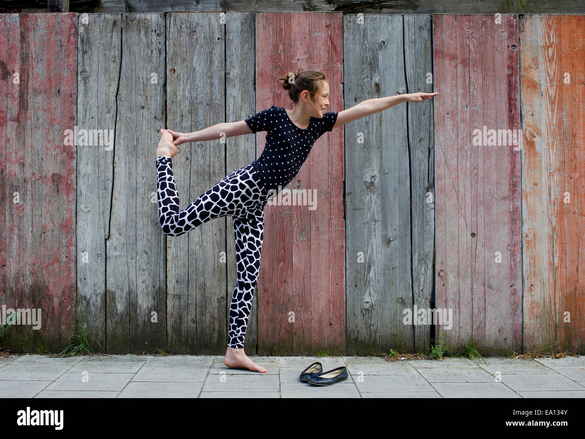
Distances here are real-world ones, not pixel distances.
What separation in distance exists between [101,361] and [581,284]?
3969 millimetres

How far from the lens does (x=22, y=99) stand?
142 inches

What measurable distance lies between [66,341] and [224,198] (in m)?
1.93

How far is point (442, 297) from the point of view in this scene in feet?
11.8

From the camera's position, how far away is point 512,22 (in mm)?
3646

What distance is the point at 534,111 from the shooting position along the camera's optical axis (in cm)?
364

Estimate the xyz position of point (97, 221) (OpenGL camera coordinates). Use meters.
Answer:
(-1.63, -0.02, -3.59)

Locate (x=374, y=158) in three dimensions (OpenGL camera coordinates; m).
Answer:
(0.69, 0.51, -3.62)

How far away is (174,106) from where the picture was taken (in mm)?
3597

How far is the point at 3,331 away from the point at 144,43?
2654mm

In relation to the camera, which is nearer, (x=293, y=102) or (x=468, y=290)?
(x=293, y=102)

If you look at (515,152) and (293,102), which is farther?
(515,152)

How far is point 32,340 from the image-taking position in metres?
3.58

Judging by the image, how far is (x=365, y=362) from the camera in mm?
3420

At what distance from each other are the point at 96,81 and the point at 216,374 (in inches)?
101

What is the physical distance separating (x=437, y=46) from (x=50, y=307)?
3.89 m

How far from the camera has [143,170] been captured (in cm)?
359

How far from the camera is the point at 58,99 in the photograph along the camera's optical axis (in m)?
3.61

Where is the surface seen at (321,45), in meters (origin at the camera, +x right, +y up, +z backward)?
(0.24, 1.45, -3.60)

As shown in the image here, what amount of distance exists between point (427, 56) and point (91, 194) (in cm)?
304
